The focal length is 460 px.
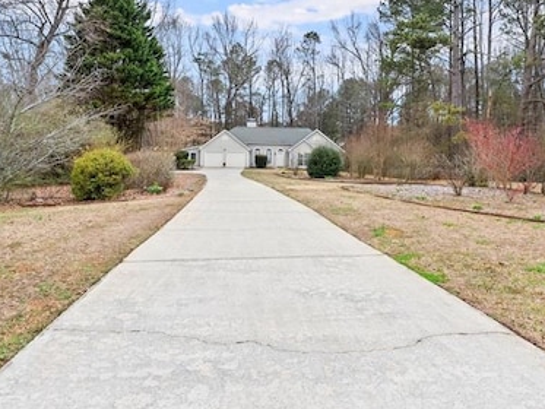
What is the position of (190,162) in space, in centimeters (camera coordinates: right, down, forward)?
(-707, -372, 3931)

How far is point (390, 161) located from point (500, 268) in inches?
756

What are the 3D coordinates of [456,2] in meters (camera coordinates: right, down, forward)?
(11.22, -12.37, 26.61)

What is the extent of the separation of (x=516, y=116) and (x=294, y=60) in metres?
23.9

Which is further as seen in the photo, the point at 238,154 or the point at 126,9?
the point at 238,154

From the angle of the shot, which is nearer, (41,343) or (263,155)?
(41,343)

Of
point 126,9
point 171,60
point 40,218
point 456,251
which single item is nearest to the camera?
point 456,251

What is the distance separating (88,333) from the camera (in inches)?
131

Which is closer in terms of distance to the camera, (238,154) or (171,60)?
(171,60)

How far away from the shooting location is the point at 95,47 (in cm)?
2050

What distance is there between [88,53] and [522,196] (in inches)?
726

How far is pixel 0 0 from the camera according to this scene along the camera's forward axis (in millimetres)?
20224

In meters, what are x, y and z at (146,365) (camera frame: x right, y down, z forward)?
(-0.75, 0.95, 2.82)

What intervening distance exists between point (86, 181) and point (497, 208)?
1127cm

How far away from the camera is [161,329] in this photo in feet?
11.2

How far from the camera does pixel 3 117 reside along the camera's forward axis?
1266cm

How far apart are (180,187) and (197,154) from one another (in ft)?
86.4

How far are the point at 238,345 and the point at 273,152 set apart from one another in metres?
41.7

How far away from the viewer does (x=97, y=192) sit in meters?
13.6

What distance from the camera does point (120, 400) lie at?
242cm

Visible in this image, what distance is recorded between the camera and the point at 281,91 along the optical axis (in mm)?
49426

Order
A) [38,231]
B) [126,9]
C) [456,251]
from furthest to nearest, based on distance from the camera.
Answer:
1. [126,9]
2. [38,231]
3. [456,251]

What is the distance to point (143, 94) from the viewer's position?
21.4 meters
